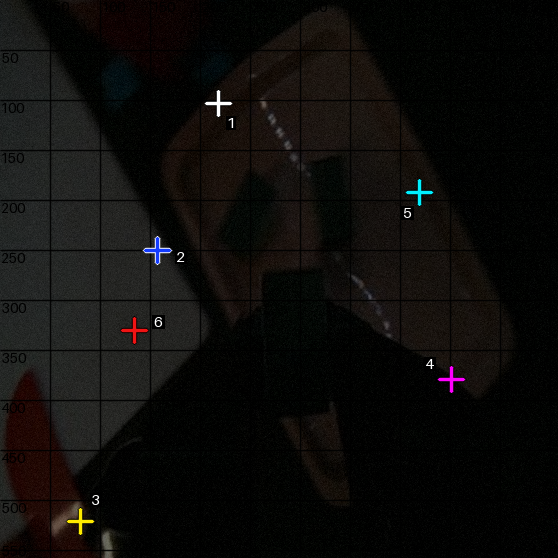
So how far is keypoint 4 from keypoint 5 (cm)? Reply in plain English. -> Keypoint 4 and keypoint 5 sit about 19.7 cm from each other.
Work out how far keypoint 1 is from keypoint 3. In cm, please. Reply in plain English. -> distance from keypoint 1 to keypoint 3 is roughly 23.7 cm
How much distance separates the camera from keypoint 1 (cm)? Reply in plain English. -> The estimated depth of keypoint 1 from the camera is 25.8 cm.
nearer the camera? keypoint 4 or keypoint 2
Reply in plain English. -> In this photo, of keypoint 4 and keypoint 2, the one closer to the camera is keypoint 4.
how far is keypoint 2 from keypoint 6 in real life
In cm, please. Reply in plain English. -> In the real scene, keypoint 6 and keypoint 2 are separated by 4.4 cm, point to point.
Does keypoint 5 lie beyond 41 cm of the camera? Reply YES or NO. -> NO
